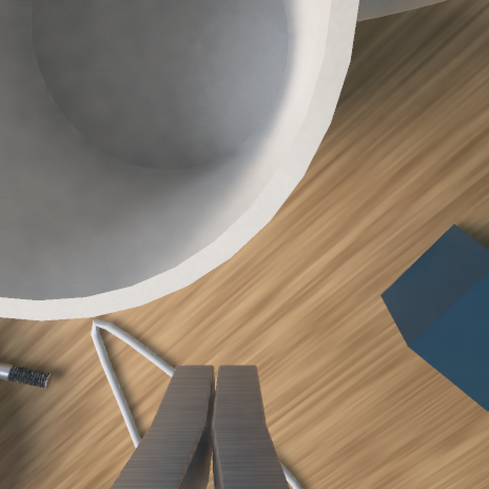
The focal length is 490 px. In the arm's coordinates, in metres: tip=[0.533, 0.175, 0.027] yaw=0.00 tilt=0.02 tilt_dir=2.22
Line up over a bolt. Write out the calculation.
Bolt: pixel (2, 370)
Going straight down, the gripper lands at: (230, 298)
Offset right in the picture ~ -0.082 m
Offset up in the picture ~ -0.026 m
Picture right, in the arm's axes = (cos(yaw), sin(yaw)) = (cos(0.00), sin(0.00)) = (1.000, 0.000)
Picture up, in the arm's axes = (-sin(yaw), cos(yaw)) = (0.000, 1.000)
Move = offset right * picture right + offset up * picture up = -0.082 * (1.000, 0.000) + (-0.026) * (0.000, 1.000) = (-0.082, -0.026) m
Goal = tip + move = (0.533, 0.175) + (-0.082, -0.026) = (0.451, 0.149) m
Length of the move = sqrt((-0.082)**2 + (-0.026)**2) = 0.086 m
Lined up already (within 0.02 m)? 0.086 >= 0.02, so no
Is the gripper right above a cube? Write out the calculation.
Cube: pixel (475, 318)
Going straight down, the gripper lands at: (230, 298)
Offset right in the picture ~ 0.071 m
Offset up in the picture ~ 0.010 m, after correcting for the viewing angle (in raw pixels, the point is below the landing spot)
Picture right, in the arm's axes = (cos(yaw), sin(yaw)) = (cos(0.00), sin(0.00)) = (1.000, 0.000)
Picture up, in the arm's axes = (-sin(yaw), cos(yaw)) = (0.000, 1.000)
Move = offset right * picture right + offset up * picture up = 0.071 * (1.000, 0.000) + 0.010 * (0.000, 1.000) = (0.071, 0.010) m
Goal = tip + move = (0.533, 0.175) + (0.071, 0.010) = (0.604, 0.185) m
Length of the move = sqrt(0.071**2 + 0.010**2) = 0.072 m
Lined up (within 0.02 m)? 0.072 >= 0.02, so no
